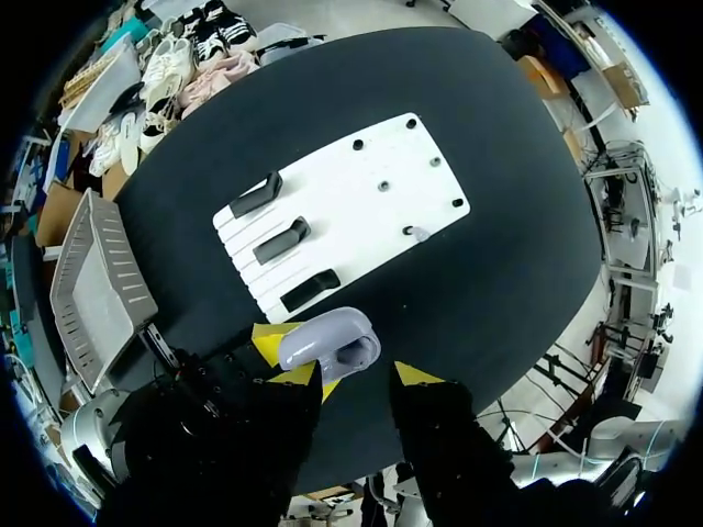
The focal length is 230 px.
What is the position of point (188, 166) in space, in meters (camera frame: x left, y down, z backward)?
(0.236, -0.154, -0.235)

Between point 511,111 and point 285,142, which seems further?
point 511,111

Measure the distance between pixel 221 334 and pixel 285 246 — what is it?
16.0 cm

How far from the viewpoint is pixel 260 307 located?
27.2cm

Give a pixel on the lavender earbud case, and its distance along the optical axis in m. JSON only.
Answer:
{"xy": [327, 337], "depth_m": 0.101}

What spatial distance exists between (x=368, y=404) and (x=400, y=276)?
19.9cm

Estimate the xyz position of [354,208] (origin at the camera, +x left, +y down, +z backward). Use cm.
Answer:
(0.2, -7.9, -26.1)

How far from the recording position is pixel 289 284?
0.872ft

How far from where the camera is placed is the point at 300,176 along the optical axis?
24.9 centimetres

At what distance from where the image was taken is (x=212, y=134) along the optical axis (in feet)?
0.765

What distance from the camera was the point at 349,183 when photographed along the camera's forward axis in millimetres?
257

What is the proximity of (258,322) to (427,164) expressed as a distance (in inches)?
11.71

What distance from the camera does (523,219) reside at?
299 mm

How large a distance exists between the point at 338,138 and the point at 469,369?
1.289 feet

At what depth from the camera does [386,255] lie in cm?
27.3

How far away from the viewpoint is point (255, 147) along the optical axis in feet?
0.803

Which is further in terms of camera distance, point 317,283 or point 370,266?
point 370,266

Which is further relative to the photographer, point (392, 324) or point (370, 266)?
point (392, 324)
